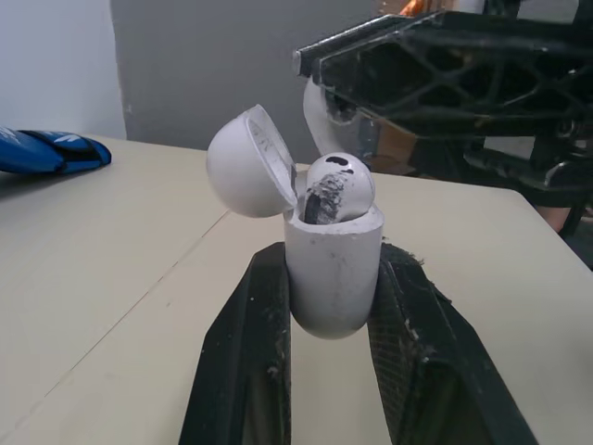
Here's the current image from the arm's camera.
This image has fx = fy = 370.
The nearer to the camera, of the earbud case near x=334, y=242 and point x=497, y=132, is the earbud case near x=334, y=242.
For point x=392, y=252 versus point x=153, y=270, closer to the camera is point x=392, y=252.
The distance from the camera to point x=301, y=262 is 7 centimetres.
The depth of point x=177, y=243 is 37 centimetres.
Comparing point x=121, y=396 and point x=529, y=162, the smaller distance from the camera belongs to point x=529, y=162.
Point x=301, y=262 and point x=177, y=243 sit about 32 centimetres from each other.
